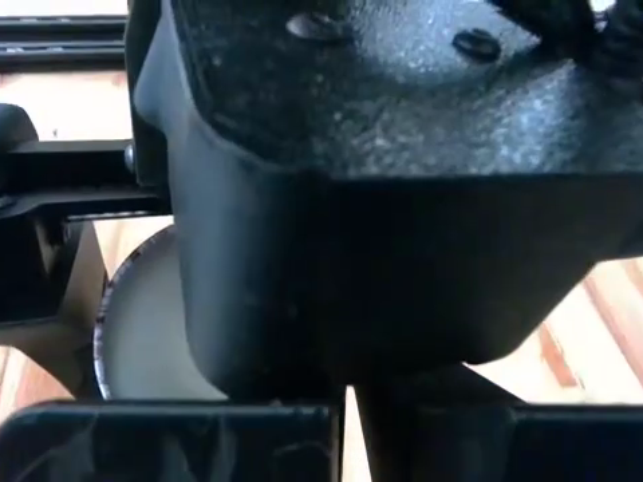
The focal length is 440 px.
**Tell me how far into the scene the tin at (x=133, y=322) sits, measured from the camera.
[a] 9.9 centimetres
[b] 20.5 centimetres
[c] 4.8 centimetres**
[a] 9.9 centimetres

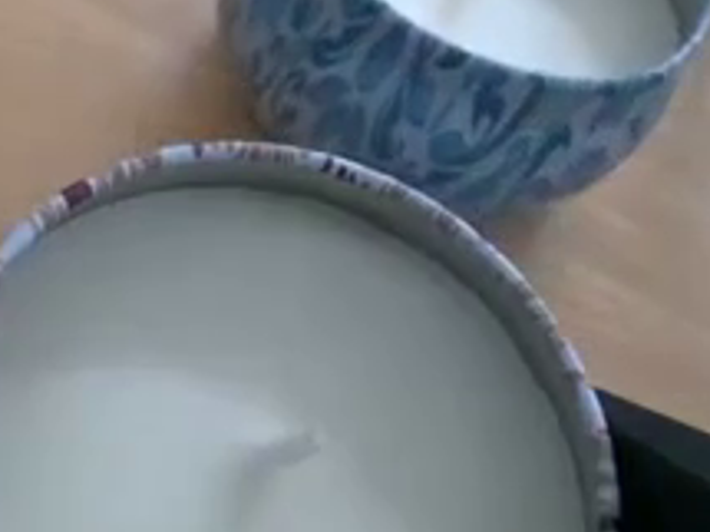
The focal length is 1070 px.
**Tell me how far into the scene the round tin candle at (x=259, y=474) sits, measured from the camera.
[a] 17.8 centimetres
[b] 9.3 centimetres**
[b] 9.3 centimetres

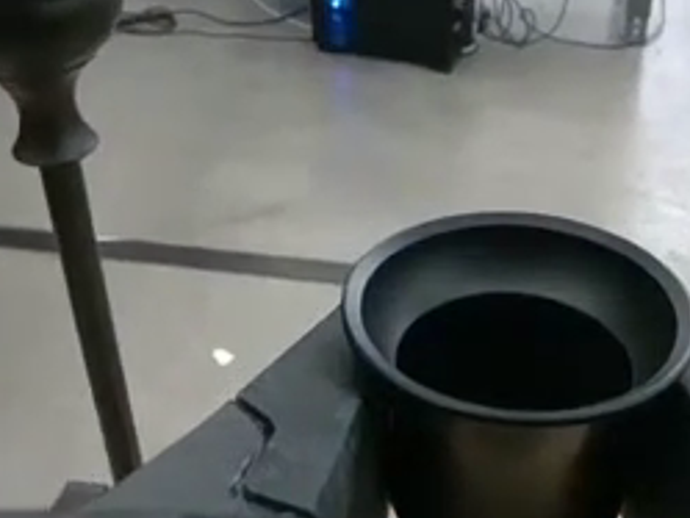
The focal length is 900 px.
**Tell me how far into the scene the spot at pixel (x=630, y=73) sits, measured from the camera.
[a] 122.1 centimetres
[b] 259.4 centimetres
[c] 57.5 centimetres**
[b] 259.4 centimetres

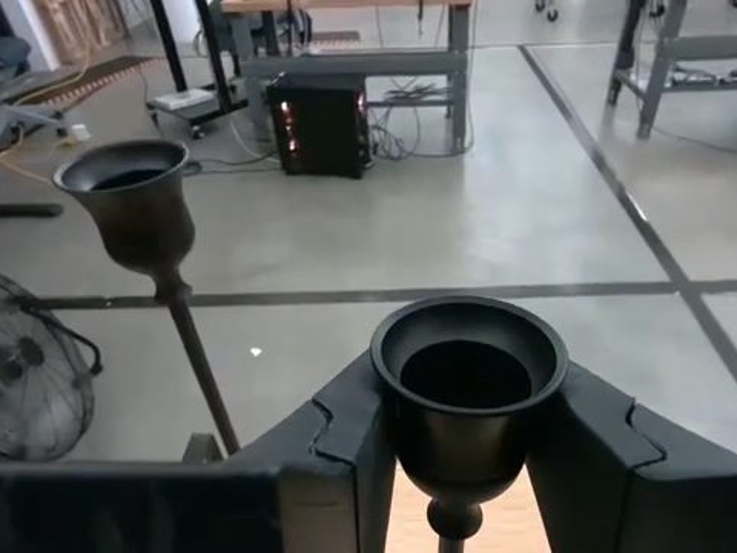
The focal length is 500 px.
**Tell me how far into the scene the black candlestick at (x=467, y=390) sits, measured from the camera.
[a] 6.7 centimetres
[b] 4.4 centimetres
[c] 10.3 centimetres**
[c] 10.3 centimetres

